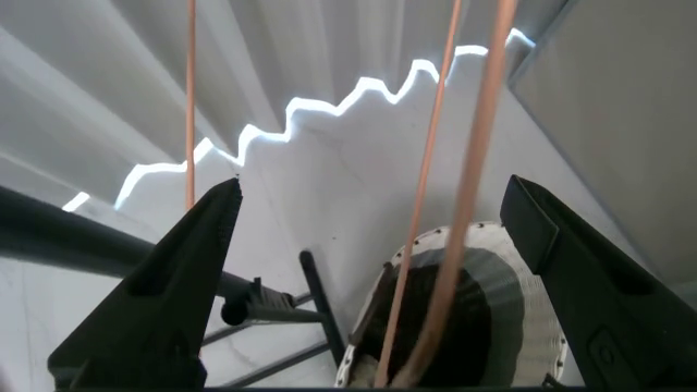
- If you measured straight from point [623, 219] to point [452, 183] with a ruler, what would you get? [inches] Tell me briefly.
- Straight-line distance, point [623, 219] to point [452, 183]: 20.1 inches.
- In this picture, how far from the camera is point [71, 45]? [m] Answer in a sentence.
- The distance from the camera to point [71, 45] is 0.682 meters.
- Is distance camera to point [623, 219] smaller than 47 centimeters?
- Nope
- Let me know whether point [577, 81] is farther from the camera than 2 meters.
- Nope
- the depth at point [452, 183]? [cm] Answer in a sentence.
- Seen from the camera, point [452, 183] lies at a depth of 115.0 centimeters.
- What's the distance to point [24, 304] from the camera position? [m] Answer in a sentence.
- Measured from the camera, point [24, 304] is 1.050 meters away.
